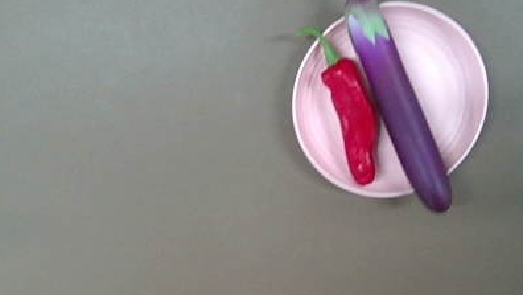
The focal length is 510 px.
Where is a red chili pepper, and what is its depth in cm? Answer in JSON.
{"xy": [353, 105], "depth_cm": 51.9}
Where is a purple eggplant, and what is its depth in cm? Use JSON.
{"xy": [403, 118], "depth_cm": 50.2}
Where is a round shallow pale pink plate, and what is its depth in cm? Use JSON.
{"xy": [441, 58], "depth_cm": 52.9}
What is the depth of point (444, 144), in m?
0.547
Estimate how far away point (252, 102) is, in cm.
57.2
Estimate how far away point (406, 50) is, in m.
0.533
